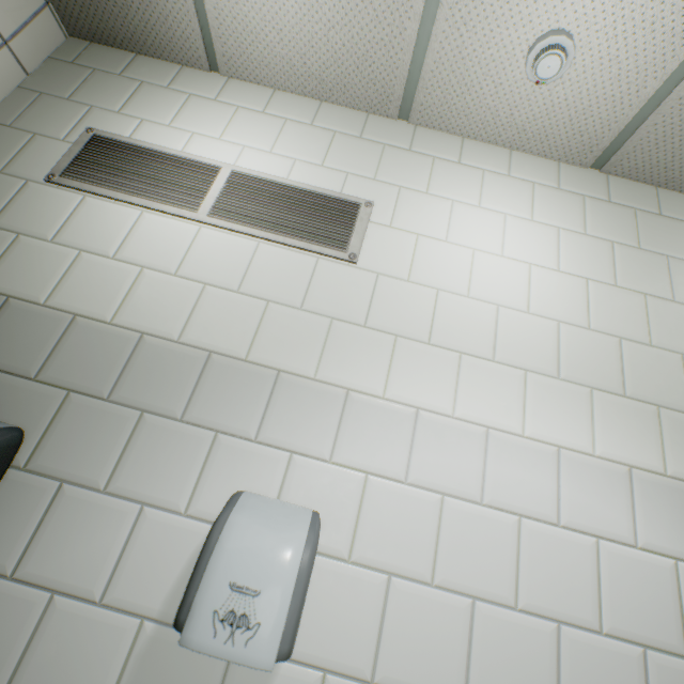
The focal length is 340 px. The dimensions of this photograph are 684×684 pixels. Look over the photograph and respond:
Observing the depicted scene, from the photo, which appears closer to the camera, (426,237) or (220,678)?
(220,678)

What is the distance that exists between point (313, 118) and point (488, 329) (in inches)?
52.9

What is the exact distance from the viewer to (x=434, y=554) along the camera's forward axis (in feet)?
3.35

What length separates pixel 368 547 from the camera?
1.01 metres

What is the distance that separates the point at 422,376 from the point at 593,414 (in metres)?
0.63

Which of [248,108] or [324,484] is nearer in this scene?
[324,484]

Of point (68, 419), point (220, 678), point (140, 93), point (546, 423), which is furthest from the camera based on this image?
point (140, 93)

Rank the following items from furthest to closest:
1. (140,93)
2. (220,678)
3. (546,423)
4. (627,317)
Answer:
(140,93), (627,317), (546,423), (220,678)

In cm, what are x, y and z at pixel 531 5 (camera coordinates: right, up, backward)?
(70, 124, -126)

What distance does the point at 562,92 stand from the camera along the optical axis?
58.1 inches

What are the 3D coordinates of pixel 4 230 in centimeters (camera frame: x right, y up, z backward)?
(-130, 43, -132)

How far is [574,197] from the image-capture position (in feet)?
5.42

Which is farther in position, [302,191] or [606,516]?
[302,191]

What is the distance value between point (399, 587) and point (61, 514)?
99cm

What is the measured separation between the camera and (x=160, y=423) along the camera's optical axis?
1097 millimetres

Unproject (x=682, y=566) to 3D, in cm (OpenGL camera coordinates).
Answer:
(106, -70, -106)

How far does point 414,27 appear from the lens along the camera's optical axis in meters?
1.40

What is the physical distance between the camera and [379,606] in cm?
96

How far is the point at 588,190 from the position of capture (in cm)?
168

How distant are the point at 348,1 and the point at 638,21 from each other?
1.07 m

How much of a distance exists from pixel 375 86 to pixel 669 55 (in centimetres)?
114

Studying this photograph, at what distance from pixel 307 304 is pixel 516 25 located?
4.42 feet

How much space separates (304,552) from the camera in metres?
0.86
